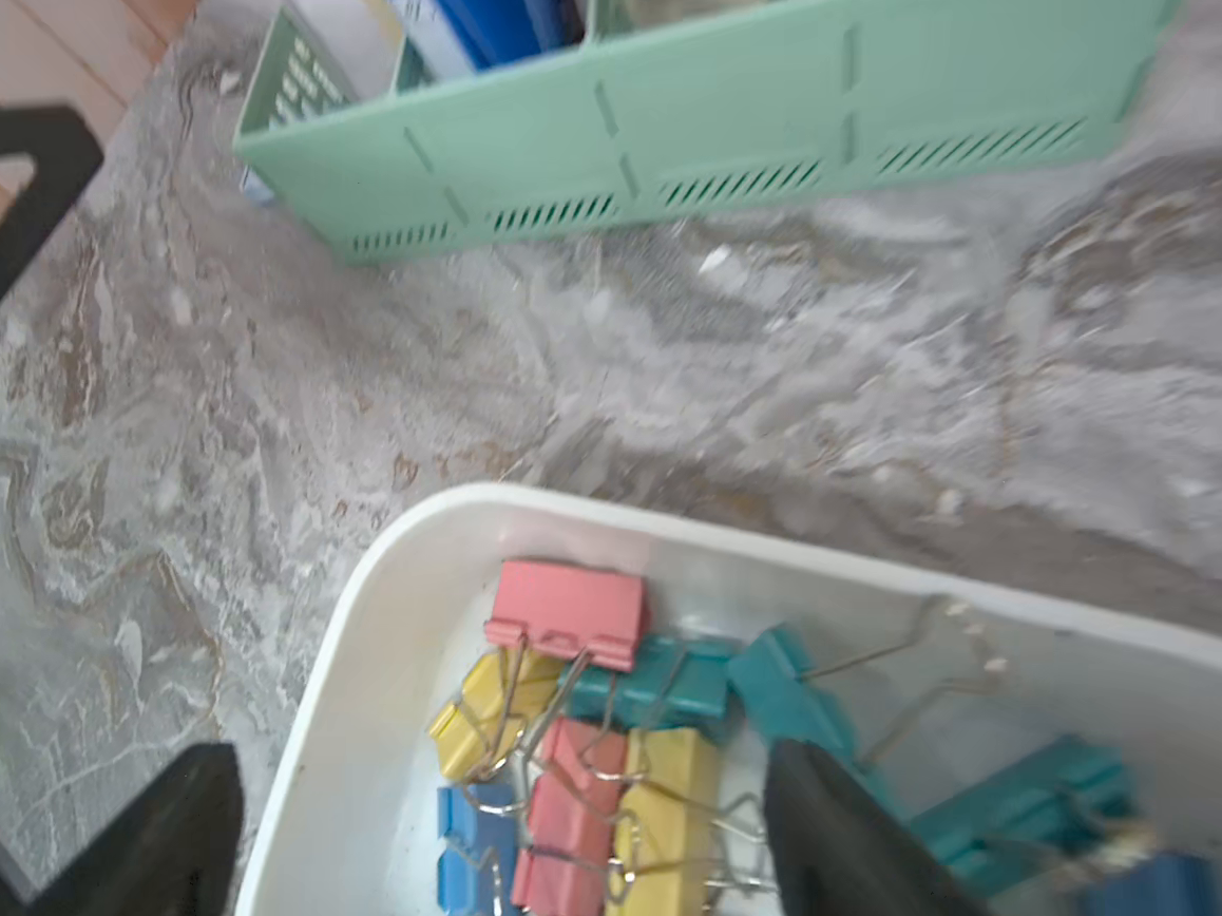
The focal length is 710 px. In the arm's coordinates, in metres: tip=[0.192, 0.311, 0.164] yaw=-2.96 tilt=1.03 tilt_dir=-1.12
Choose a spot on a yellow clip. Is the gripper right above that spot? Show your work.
Yellow clip: at (664, 843)
Spot straight below the gripper: (699, 794)
Error right in the picture ≈ -0.011 m
Error up in the picture ≈ -0.011 m
Picture right, in the arm's axes = (cos(yaw), sin(yaw)) = (cos(-2.96), sin(-2.96)) = (-0.984, -0.181)
Picture up, in the arm's axes = (-sin(yaw), cos(yaw)) = (0.181, -0.984)
Move = error right · picture right + error up · picture up = -0.011 · (-0.984, -0.181) + (-0.011) · (0.181, -0.984) = (0.009, 0.013) m
Goal = tip + move = (0.192, 0.311) + (0.009, 0.013) = (0.201, 0.324) m
Length of the move = √(0.009² + 0.013²) = 0.016 m
Lined up (within 0.02 m)? 0.016 < 0.02, so yes
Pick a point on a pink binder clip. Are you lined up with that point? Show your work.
Pink binder clip: at (565, 610)
Spot straight below the gripper: (699, 794)
Error right in the picture ≈ -0.036 m
Error up in the picture ≈ 0.048 m
Picture right, in the arm's axes = (cos(yaw), sin(yaw)) = (cos(-2.96), sin(-2.96)) = (-0.984, -0.181)
Picture up, in the arm's axes = (-sin(yaw), cos(yaw)) = (0.181, -0.984)
Move = error right · picture right + error up · picture up = -0.036 · (-0.984, -0.181) + 0.048 · (0.181, -0.984) = (0.044, -0.041) m
Goal = tip + move = (0.192, 0.311) + (0.044, -0.041) = (0.236, 0.270) m
Length of the move = √(0.044² + (-0.041)²) = 0.060 m
Lined up (within 0.02 m)? 0.060 ≥ 0.02, so no
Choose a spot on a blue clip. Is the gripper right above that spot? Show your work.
Blue clip: at (1156, 909)
Spot straight below the gripper: (699, 794)
Error right in the picture ≈ 0.098 m
Error up in the picture ≈ -0.020 m
Picture right, in the arm's axes = (cos(yaw), sin(yaw)) = (cos(-2.96), sin(-2.96)) = (-0.984, -0.181)
Picture up, in the arm's axes = (-sin(yaw), cos(yaw)) = (0.181, -0.984)
Move = error right · picture right + error up · picture up = 0.098 · (-0.984, -0.181) + (-0.020) · (0.181, -0.984) = (-0.100, 0.002) m
Goal = tip + move = (0.192, 0.311) + (-0.100, 0.002) = (0.092, 0.313) m
Length of the move = √((-0.100)² + 0.002²) = 0.100 m
Lined up (within 0.02 m)? 0.100 ≥ 0.02, so no
